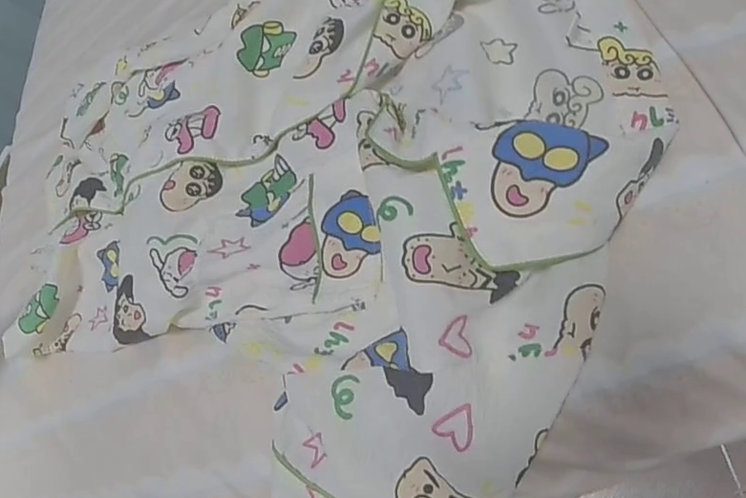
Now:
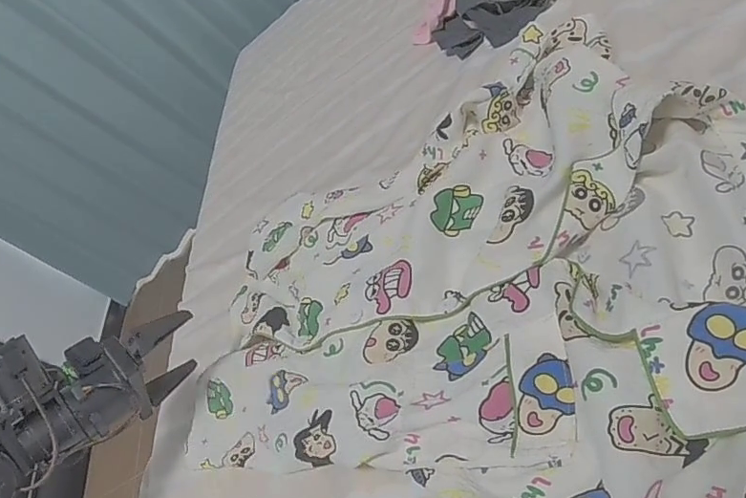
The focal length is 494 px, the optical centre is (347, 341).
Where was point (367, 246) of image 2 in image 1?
[174, 93]
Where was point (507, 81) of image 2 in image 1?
out of view
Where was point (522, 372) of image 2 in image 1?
[325, 211]
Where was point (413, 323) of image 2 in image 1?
[216, 167]
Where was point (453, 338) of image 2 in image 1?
[259, 185]
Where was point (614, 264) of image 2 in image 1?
[426, 92]
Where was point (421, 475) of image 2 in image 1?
[223, 330]
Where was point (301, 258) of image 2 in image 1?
[112, 117]
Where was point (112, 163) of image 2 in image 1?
out of view
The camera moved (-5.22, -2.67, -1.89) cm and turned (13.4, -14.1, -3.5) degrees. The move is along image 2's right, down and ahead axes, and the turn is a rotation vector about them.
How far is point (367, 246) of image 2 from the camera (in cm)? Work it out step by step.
Match in image 1: (174, 93)
Lens distortion: too large to triangulate
Estimated depth ≈ 45.4 cm
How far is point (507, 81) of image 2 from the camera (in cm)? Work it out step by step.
Match in image 1: out of view, so can't triangulate
Estimated depth ≈ 39.8 cm
